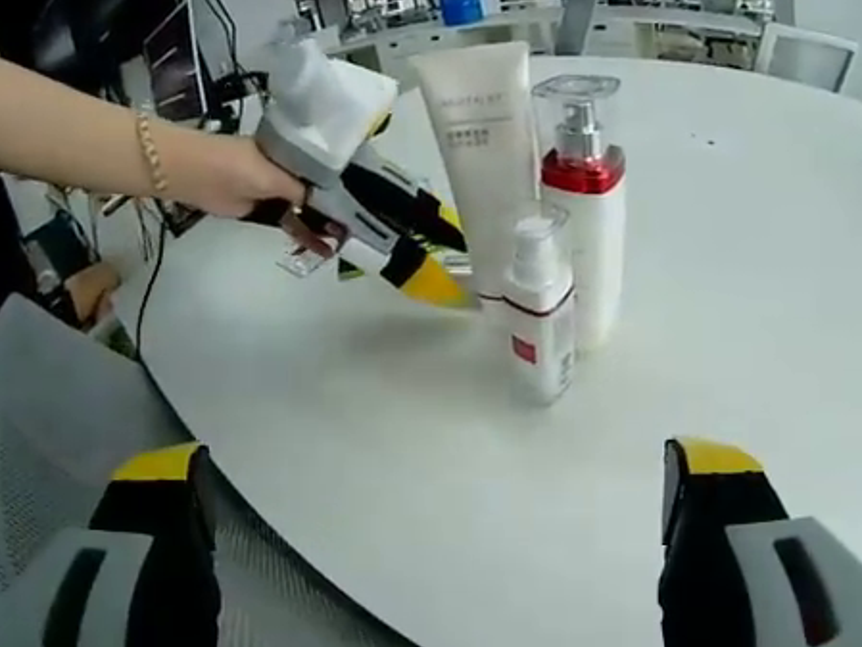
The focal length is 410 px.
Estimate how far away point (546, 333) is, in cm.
18.3
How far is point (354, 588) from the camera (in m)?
0.156
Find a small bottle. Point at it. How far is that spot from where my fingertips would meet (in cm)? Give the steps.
Where the fingertips would meet: at (471, 433), depth: about 12.8 cm
Small bottle: at (538, 296), depth: about 17.3 cm
Forward = object depth - fingertip depth = 17.3 - 12.8 = 4.5 cm
Right of the fingertips: about 3.3 cm
Down from the fingertips: about -4.3 cm
Distance = sqrt(forward^2 + right^2 + down^2) = sqrt(4.5^2 + 3.3^2 + (-4.3)^2) = 7.0 cm
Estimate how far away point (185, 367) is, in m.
0.323
